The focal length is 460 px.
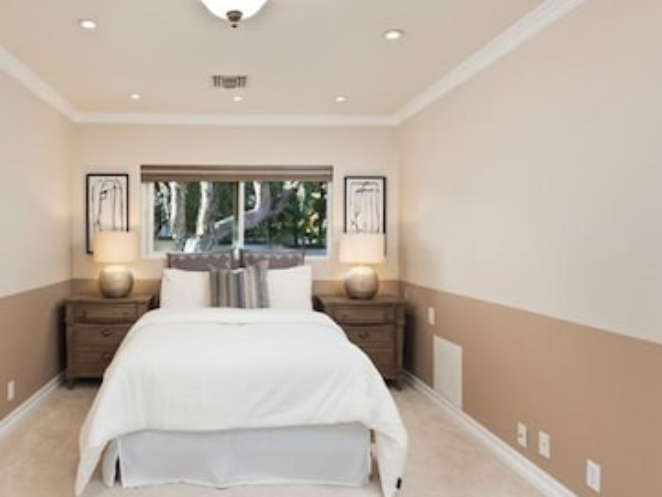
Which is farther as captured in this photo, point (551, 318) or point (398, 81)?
point (398, 81)

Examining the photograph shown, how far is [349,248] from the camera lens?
4220mm

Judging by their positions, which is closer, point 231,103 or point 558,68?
point 558,68

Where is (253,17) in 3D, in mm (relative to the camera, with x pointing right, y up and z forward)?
(-430, 1210, 2438)

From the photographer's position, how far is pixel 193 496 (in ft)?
7.08

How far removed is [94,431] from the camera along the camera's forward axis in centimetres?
199

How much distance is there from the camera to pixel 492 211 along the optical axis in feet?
10.2

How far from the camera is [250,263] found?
4.07 m

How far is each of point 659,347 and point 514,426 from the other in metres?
1.04

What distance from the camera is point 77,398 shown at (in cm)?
330

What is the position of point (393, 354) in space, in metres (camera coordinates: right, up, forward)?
(0.45, -0.89, 4.02)

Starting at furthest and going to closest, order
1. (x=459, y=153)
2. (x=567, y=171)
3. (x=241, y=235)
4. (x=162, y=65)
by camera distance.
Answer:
1. (x=241, y=235)
2. (x=459, y=153)
3. (x=162, y=65)
4. (x=567, y=171)

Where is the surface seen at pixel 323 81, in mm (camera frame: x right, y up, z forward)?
(-101, 1207, 3477)

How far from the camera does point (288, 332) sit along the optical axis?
2762 millimetres

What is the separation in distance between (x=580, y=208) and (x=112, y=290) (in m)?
3.29

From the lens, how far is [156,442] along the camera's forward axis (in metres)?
2.22

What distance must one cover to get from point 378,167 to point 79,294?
302 cm

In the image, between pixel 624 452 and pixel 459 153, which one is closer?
pixel 624 452

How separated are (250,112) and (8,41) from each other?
2078 millimetres

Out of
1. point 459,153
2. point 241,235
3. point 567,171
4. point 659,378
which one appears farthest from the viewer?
point 241,235

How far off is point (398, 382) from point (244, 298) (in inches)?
57.0

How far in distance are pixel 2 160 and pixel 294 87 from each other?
83.2 inches

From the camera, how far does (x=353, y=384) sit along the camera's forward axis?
2398mm
